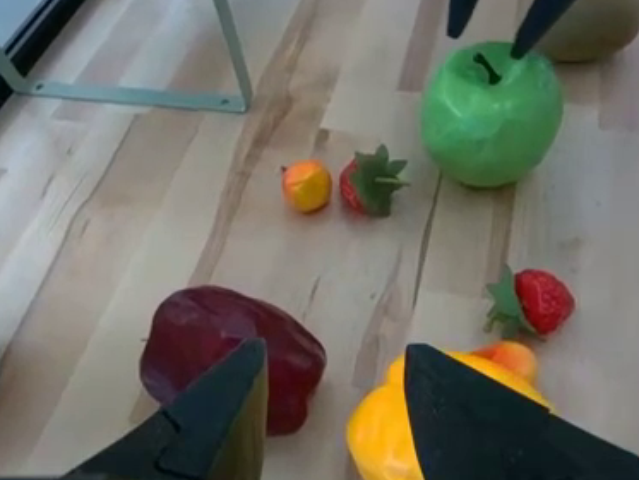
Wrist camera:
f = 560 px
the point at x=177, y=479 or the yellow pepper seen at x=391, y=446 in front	point at x=177, y=479
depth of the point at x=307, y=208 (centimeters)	33.6
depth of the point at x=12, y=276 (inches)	13.5
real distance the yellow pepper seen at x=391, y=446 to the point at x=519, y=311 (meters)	0.105
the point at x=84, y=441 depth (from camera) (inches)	10.8
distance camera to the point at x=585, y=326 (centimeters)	28.3
